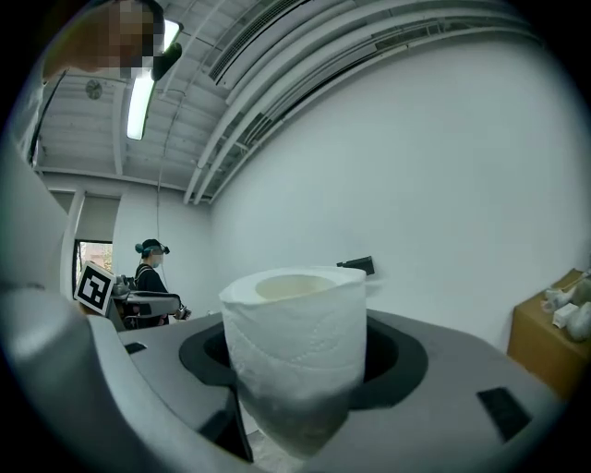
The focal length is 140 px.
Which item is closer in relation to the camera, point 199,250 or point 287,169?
point 287,169

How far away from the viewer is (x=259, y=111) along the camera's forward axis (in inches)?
40.33

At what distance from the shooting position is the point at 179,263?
5.917 feet

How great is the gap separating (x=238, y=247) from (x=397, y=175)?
1669mm

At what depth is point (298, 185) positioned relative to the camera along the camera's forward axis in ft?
3.540

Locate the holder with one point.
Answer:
(356, 266)

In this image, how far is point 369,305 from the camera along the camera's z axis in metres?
0.689

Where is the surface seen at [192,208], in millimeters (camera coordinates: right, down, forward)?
(-1910, -518, 2174)

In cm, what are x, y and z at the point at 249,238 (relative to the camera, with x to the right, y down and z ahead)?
(-51.6, 2.5, 147.7)

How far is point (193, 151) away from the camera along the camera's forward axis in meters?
1.543

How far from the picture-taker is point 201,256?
6.914 feet

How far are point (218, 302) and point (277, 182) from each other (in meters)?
2.163

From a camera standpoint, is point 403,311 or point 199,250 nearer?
point 403,311

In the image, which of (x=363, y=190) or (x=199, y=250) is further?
(x=199, y=250)

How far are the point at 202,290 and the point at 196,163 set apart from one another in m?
1.919

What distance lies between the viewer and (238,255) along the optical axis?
5.300ft

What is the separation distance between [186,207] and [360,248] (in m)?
2.769

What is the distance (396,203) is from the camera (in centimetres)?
64.0
